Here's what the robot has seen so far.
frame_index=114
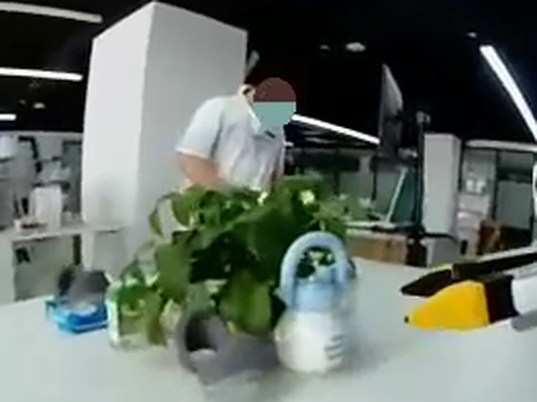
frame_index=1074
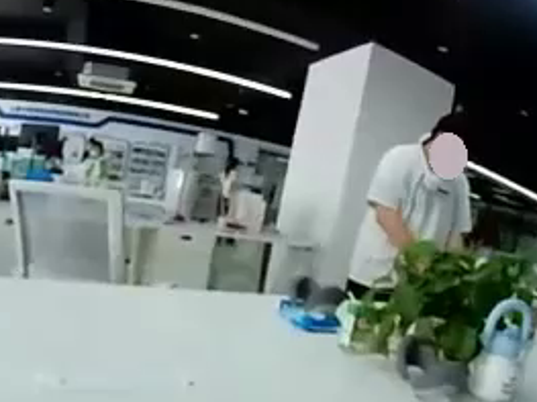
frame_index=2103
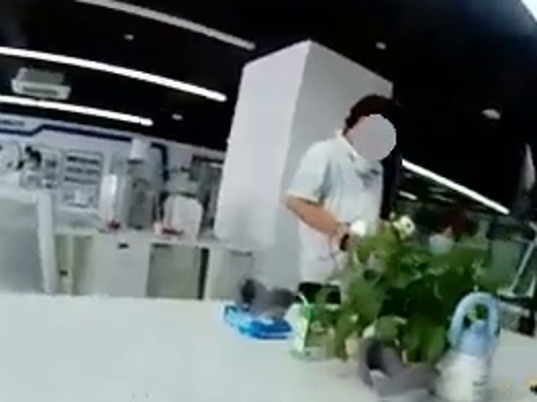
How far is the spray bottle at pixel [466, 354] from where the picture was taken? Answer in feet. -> 2.2 ft
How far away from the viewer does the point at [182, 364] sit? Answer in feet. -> 2.3 ft
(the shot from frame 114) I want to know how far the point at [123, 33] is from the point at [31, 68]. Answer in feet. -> 6.5 ft
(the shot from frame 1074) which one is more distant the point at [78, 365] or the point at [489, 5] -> the point at [489, 5]
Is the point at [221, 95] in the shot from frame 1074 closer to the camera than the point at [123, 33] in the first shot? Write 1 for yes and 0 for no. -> 0
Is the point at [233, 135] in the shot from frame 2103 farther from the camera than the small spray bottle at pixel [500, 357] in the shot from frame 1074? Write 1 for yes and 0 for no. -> 1
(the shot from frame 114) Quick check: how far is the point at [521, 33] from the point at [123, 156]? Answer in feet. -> 11.9 ft
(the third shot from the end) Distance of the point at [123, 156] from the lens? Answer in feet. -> 11.1 ft
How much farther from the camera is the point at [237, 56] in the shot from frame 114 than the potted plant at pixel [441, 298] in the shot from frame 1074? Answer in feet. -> 10.2 ft
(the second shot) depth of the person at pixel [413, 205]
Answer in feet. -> 5.6 ft
